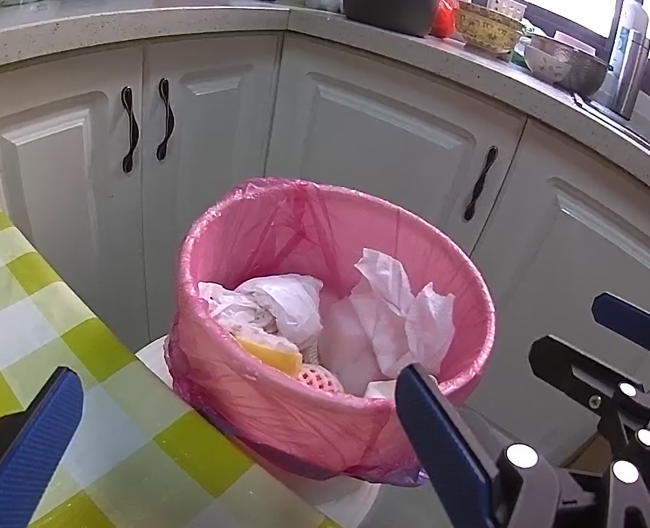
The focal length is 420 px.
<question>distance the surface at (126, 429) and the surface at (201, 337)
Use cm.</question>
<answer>about 8.6 cm</answer>
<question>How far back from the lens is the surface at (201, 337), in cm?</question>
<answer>about 22.8 cm</answer>
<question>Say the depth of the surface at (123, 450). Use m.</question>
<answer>about 0.220 m</answer>
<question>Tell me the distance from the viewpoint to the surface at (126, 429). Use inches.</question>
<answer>about 9.1 in</answer>
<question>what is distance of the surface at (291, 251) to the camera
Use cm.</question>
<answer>about 41.7 cm</answer>
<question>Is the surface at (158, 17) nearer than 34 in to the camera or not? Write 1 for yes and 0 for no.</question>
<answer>1</answer>
